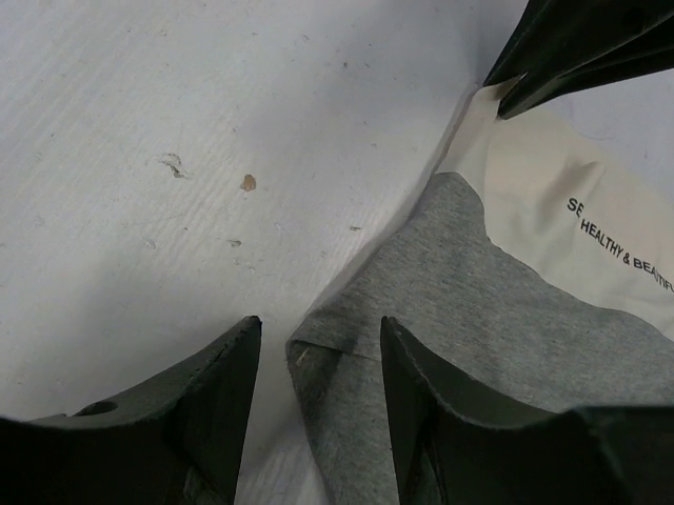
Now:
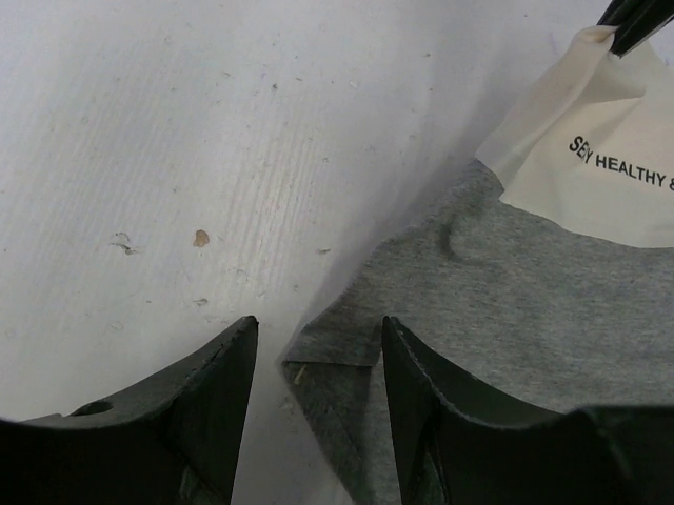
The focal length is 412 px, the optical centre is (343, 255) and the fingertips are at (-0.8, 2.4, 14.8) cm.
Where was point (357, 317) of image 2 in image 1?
[365, 305]
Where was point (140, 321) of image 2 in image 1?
[173, 245]
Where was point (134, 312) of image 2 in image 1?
[169, 235]
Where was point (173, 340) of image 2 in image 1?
[201, 273]
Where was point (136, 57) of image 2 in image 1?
out of view
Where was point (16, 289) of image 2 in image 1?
[54, 178]
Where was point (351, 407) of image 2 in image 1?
[340, 396]
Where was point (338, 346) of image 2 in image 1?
[342, 333]
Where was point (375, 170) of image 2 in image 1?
[412, 170]
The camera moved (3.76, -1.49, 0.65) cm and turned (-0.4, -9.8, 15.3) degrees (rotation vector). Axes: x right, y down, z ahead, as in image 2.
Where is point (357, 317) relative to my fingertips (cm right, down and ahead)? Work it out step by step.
Same point in image 1: (365, 305)
Lens distortion: small
Without the rotation = (365, 305) rotated by (0.4, 9.8, -15.3) degrees = (449, 286)
Disparity in x = 449 - 357 = 92 px
Pixels from centre = 449 - 343 = 106 px
Depth = (focal length * move right - pixels from centre * move ahead) / disparity = (412 * 3.76 - 106 * 0.65) / 92 = (1549.12 - 68.9) / 92 = 1480.22 / 92 = 16.1 cm
Right of the camera = (x - centre x) * depth / focal length = (357 - 343) * 16.1 / 412 = 0.5 cm
Down from the camera = (y - centre y) * depth / focal length = (317 - 255) * 16.1 / 412 = 2.4 cm
Offset = (right, down, depth) - fingertips = (0.5, 2.4, 16.1) - (-0.8, 2.4, 14.8) = (1.3, 0.0, 1.3) cm
Between the fingers? maybe
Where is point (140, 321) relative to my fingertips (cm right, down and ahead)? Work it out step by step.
Same point in image 1: (173, 245)
Lens distortion: small
Without the rotation = (173, 245) rotated by (0.4, 9.8, -15.3) degrees = (253, 277)
Disparity in x = 253 - 140 = 113 px
Pixels from centre = 253 - 343 = -90 px
Depth = (focal length * move right - pixels from centre * move ahead) / disparity = (412 * 3.76 - (-90) * 0.65) / 113 = (1549.12 - (-58.5)) / 113 = 1607.62 / 113 = 14.2 cm
Right of the camera = (x - centre x) * depth / focal length = (140 - 343) * 14.2 / 412 = -7.0 cm
Down from the camera = (y - centre y) * depth / focal length = (321 - 255) * 14.2 / 412 = 2.3 cm
Offset = (right, down, depth) - fingertips = (-7.0, 2.3, 14.2) - (-0.8, 2.4, 14.8) = (-6.2, -0.1, -0.6) cm
Between the fingers? no
